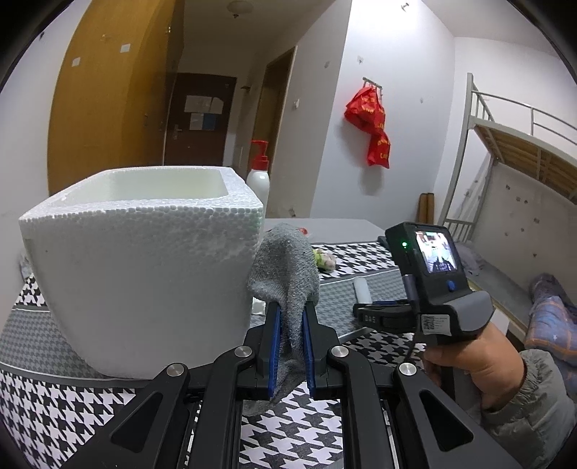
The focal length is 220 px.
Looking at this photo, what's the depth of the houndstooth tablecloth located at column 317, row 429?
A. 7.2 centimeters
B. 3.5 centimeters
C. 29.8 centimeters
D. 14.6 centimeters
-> D.
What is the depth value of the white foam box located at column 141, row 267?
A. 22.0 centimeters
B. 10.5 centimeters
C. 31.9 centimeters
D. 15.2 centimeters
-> B.
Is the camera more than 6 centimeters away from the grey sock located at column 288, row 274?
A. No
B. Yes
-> B.
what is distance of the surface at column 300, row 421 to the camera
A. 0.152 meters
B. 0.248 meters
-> A.
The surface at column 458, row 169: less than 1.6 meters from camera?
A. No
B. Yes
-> B.
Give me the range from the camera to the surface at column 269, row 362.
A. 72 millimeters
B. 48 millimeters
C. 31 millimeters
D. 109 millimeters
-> A.
